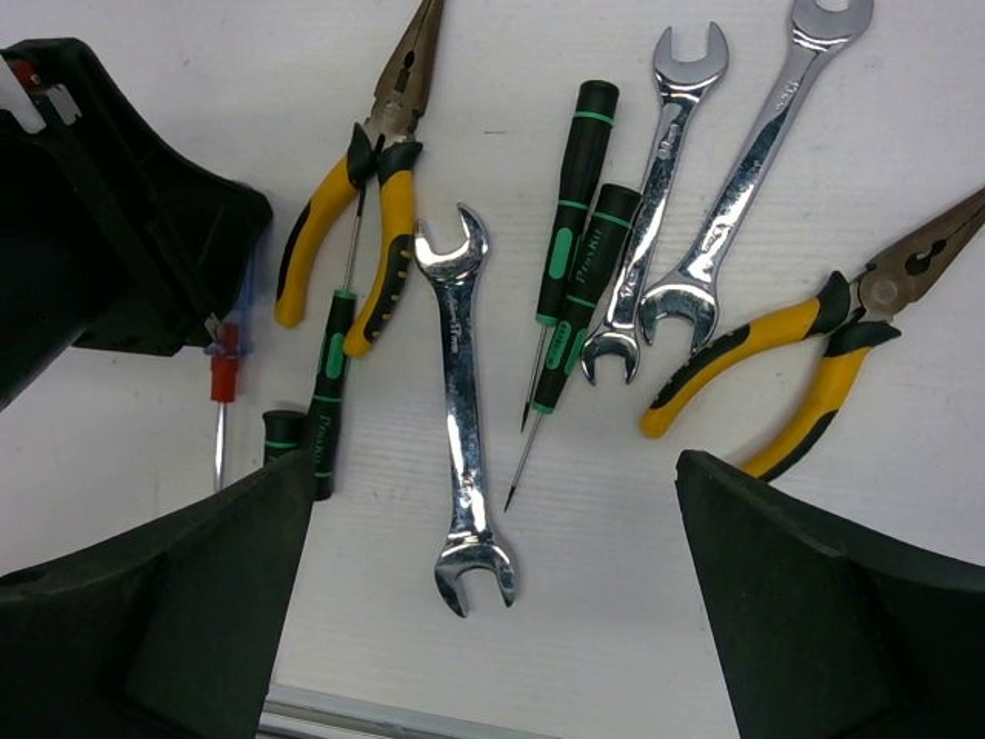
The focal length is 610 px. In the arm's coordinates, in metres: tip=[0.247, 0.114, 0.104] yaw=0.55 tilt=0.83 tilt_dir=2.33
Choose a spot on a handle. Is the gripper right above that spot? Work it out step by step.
Handle: at (822, 314)
Where the gripper would land: (556, 417)
Gap right in the picture: about 0.103 m
Gap up in the picture: about 0.041 m
Picture right, in the arm's axes = (cos(yaw), sin(yaw)) = (cos(0.55), sin(0.55)) = (0.853, 0.523)
Picture up, in the arm's axes = (-sin(yaw), cos(yaw)) = (-0.523, 0.853)
Move = gap right * picture right + gap up * picture up = 0.103 * (0.853, 0.523) + 0.041 * (-0.523, 0.853) = (0.066, 0.089) m
Goal = tip + move = (0.247, 0.114) + (0.066, 0.089) = (0.313, 0.203) m
Distance to move = sqrt(0.066^2 + 0.089^2) = 0.111 m
Lined up (within 0.02 m)? 0.111 >= 0.02, so no
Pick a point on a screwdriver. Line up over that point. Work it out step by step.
Screwdriver: at (601, 253)
Where the gripper would land: (556, 417)
Gap right in the picture: about 0.020 m
Gap up in the picture: about 0.067 m
Picture right, in the arm's axes = (cos(yaw), sin(yaw)) = (cos(0.55), sin(0.55)) = (0.853, 0.523)
Picture up, in the arm's axes = (-sin(yaw), cos(yaw)) = (-0.523, 0.853)
Move = gap right * picture right + gap up * picture up = 0.020 * (0.853, 0.523) + 0.067 * (-0.523, 0.853) = (-0.018, 0.068) m
Goal = tip + move = (0.247, 0.114) + (-0.018, 0.068) = (0.229, 0.182) m
Distance to move = sqrt((-0.018)^2 + 0.068^2) = 0.070 m
Already lined up (within 0.02 m)? 0.070 >= 0.02, so no
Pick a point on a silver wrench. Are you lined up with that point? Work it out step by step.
Silver wrench: at (682, 80)
Where the gripper would land: (556, 417)
Gap right in the picture: about 0.053 m
Gap up in the picture: about 0.136 m
Picture right, in the arm's axes = (cos(yaw), sin(yaw)) = (cos(0.55), sin(0.55)) = (0.853, 0.523)
Picture up, in the arm's axes = (-sin(yaw), cos(yaw)) = (-0.523, 0.853)
Move = gap right * picture right + gap up * picture up = 0.053 * (0.853, 0.523) + 0.136 * (-0.523, 0.853) = (-0.026, 0.144) m
Goal = tip + move = (0.247, 0.114) + (-0.026, 0.144) = (0.221, 0.258) m
Distance to move = sqrt((-0.026)^2 + 0.144^2) = 0.146 m
Lined up (within 0.02 m)? 0.146 >= 0.02, so no
